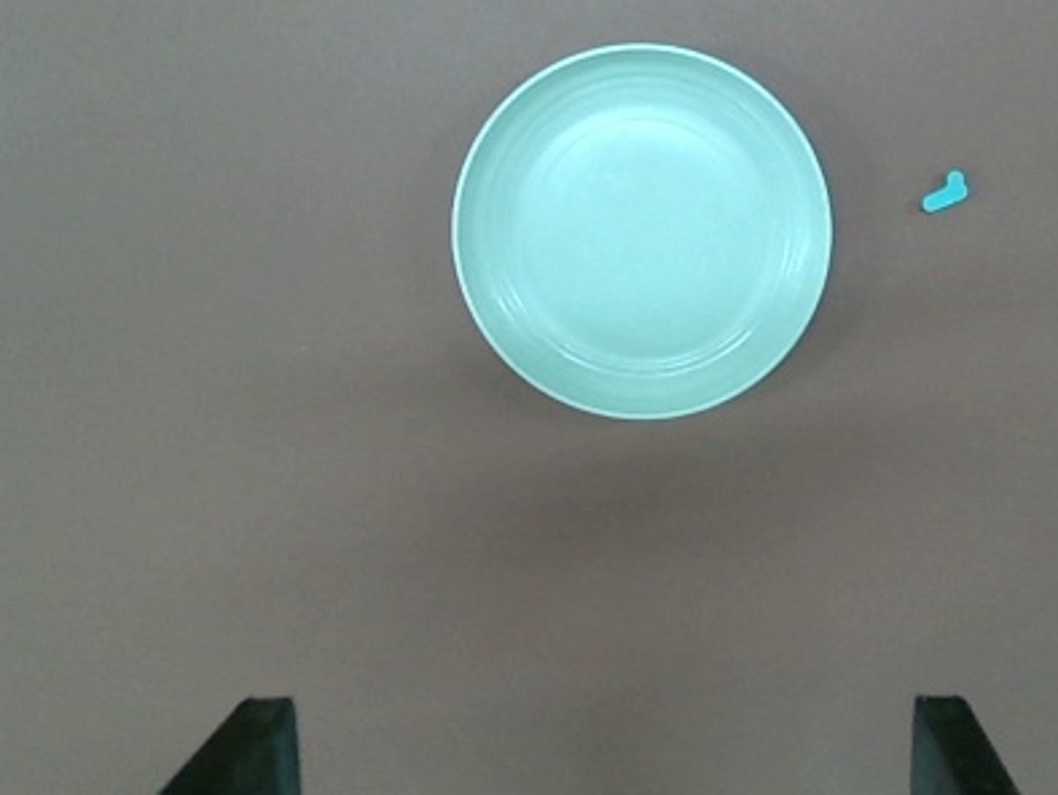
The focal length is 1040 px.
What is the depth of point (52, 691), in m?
0.618
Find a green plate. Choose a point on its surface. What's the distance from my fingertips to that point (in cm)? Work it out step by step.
Where the fingertips would meet: at (609, 719), depth ≈ 16.4 cm
Green plate: at (640, 218), depth ≈ 55.9 cm
Forward = object depth − fingertip depth = 55.9 − 16.4 = 39.5 cm
Right of the fingertips ≈ -0.8 cm
Down from the fingertips ≈ -12.0 cm
Total distance = √(forward² + right² + down²) = √(39.5² + (-0.8)² + (-12.0)²) = 41.3 cm
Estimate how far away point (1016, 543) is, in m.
0.613
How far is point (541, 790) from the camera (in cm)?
64.1
